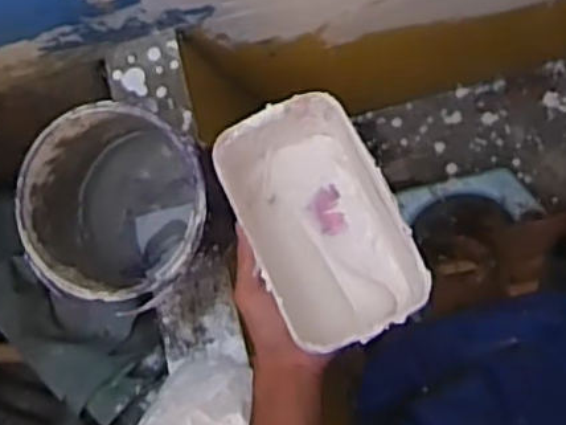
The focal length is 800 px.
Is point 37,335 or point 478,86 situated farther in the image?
point 478,86

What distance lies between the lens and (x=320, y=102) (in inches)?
25.34

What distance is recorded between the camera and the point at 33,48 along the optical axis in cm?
92.6

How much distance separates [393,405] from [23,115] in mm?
778

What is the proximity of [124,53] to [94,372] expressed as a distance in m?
0.502

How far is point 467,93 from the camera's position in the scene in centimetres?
164.2

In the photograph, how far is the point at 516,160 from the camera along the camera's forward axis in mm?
1608

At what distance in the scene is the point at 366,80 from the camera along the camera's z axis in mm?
1638

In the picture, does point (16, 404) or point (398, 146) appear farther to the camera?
point (398, 146)

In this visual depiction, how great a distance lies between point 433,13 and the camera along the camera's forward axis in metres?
1.110

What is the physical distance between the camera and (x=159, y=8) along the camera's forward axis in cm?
88.7

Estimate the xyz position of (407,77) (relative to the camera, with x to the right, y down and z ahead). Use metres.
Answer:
(0.259, -0.279, 1.646)

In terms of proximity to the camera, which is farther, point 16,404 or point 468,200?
point 468,200

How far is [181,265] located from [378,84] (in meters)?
1.008

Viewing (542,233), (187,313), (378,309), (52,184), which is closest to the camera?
(378,309)

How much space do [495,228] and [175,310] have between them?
879mm

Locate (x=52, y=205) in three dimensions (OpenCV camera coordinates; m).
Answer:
(-0.246, -0.007, 0.850)

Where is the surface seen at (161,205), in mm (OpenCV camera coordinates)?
(-141, -8, 927)

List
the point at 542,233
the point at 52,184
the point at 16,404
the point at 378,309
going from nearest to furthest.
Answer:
the point at 378,309 < the point at 52,184 < the point at 16,404 < the point at 542,233

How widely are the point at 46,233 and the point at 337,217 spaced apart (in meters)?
0.323

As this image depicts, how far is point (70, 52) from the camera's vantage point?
3.164 feet

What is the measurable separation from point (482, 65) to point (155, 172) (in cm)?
93.7

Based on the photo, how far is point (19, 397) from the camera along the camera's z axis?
4.627 ft
